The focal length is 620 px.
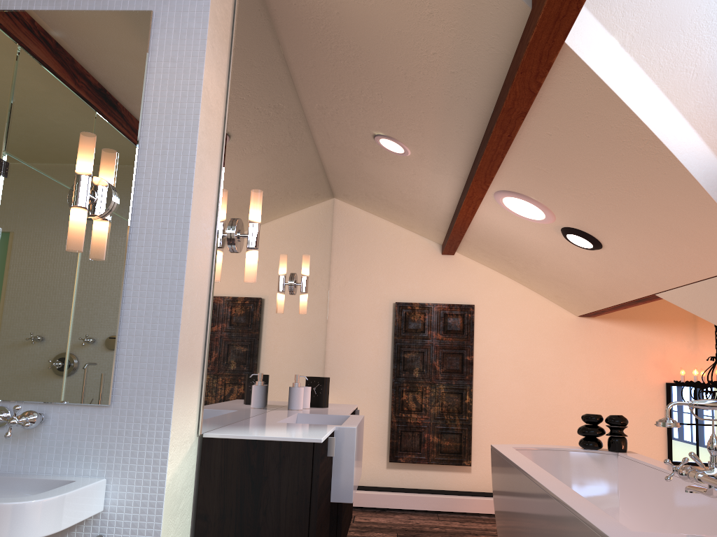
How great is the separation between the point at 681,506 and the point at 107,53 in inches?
113

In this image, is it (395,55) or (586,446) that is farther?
(586,446)

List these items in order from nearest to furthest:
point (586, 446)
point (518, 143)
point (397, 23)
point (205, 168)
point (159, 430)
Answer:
point (159, 430), point (205, 168), point (397, 23), point (518, 143), point (586, 446)

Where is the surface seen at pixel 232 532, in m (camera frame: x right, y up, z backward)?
(-0.38, -0.72, -1.87)

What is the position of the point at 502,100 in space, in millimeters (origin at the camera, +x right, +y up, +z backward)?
(531, 713, -2290)

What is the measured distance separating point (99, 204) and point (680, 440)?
4.74 metres

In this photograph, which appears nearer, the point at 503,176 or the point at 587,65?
the point at 587,65

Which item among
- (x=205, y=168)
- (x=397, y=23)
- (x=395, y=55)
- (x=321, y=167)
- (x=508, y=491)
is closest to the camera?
(x=205, y=168)

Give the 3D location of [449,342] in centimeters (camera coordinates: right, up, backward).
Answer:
(74, -40, -502)

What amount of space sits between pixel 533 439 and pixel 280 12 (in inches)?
148

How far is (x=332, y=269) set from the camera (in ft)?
17.1

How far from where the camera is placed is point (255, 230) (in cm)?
216

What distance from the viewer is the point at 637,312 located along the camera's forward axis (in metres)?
5.02

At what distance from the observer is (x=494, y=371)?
5.03m

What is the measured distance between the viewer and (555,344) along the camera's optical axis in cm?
503

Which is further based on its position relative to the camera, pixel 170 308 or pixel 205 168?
pixel 205 168

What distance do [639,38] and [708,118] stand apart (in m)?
0.44

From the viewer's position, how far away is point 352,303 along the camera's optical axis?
517cm

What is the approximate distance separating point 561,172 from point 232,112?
1484 mm

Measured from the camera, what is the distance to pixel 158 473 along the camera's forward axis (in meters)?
1.65

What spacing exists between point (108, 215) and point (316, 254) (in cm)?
263

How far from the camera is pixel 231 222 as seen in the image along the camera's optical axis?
6.93ft

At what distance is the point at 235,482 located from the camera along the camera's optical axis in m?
1.88
